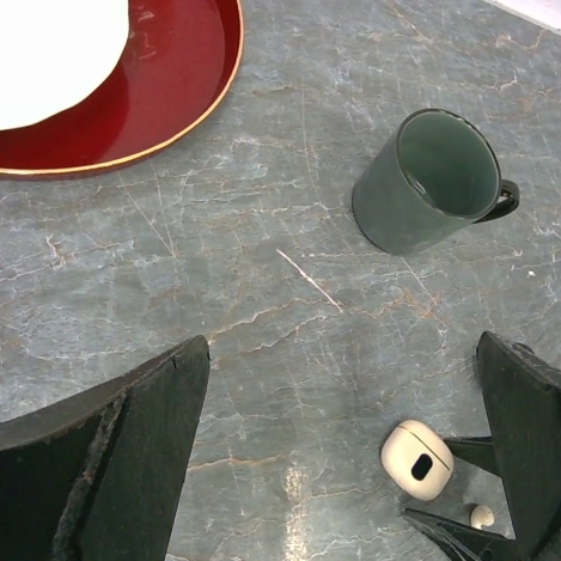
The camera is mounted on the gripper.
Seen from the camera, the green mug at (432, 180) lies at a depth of 40.5 cm.
